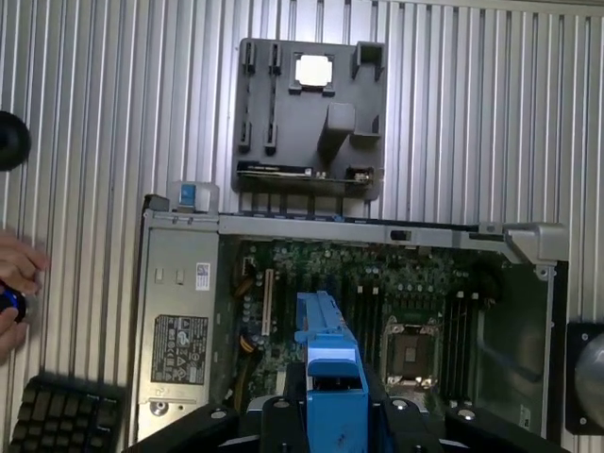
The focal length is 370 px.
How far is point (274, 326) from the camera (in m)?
0.495
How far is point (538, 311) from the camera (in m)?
0.381
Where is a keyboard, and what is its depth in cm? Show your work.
Pixel: (61, 415)
Edges: (19, 410), (121, 425)
Apparent size = √((121 - 19)² + (425 - 410)²) = 103 px
True size ≈ 12.5 cm
Distance = focal length · true size / apparent size = 370 · 12.5 / 103 = 44.9 cm
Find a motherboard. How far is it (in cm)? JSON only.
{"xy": [377, 293], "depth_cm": 50.1}
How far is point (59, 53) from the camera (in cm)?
51.8
